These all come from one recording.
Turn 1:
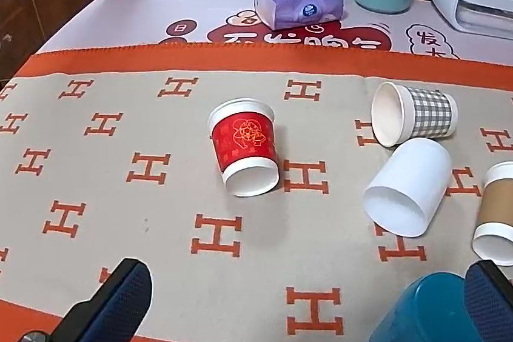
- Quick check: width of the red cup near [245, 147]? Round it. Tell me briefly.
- The red cup near [245, 147]: about 6 cm.
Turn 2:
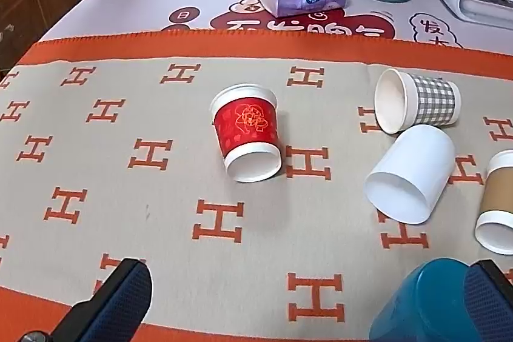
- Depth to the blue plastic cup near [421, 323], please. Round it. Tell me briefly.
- Approximately 19 cm.
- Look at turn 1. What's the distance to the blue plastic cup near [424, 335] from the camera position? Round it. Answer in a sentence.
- I'd say 19 cm.
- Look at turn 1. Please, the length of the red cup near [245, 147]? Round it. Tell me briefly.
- Probably 10 cm.
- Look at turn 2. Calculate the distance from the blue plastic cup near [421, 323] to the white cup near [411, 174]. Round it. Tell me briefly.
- Just about 15 cm.
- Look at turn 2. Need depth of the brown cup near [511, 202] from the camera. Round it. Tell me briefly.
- Looks like 30 cm.
